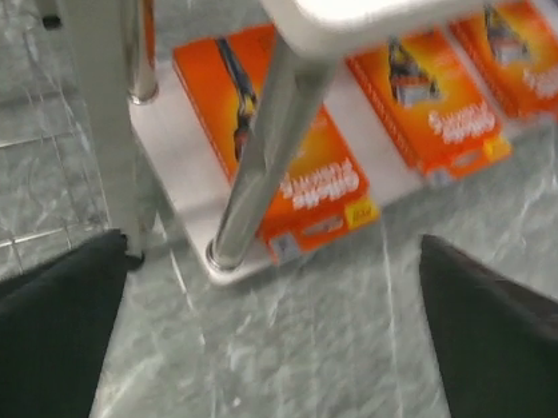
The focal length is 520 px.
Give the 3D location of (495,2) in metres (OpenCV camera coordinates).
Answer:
(0.073, -0.070, 0.170)

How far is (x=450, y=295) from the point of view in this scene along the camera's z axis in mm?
120

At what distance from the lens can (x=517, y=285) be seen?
104mm

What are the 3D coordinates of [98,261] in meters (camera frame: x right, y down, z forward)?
(-0.044, 0.013, 0.129)

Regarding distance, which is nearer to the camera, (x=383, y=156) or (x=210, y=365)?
(x=210, y=365)

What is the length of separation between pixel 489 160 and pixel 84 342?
0.42 m

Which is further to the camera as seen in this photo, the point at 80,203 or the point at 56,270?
the point at 80,203

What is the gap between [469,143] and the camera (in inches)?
18.10

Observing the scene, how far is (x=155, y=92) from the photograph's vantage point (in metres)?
0.44

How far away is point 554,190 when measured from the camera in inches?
22.42

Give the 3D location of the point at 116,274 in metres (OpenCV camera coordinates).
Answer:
(-0.043, 0.017, 0.142)

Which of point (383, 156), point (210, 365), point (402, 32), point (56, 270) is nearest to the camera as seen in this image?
point (56, 270)

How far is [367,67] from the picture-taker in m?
0.47

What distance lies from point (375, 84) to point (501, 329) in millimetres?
397

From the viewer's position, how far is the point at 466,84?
0.48 metres

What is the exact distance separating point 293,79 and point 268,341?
31.1 cm

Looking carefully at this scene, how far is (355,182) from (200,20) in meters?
0.27

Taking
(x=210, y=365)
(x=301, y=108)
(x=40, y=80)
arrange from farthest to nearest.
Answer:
(x=40, y=80)
(x=210, y=365)
(x=301, y=108)

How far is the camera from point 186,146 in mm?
424

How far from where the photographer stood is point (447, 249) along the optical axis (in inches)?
4.95

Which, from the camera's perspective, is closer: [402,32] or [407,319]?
[402,32]

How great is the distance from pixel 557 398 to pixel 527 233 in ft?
1.71

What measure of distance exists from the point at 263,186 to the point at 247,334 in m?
0.22
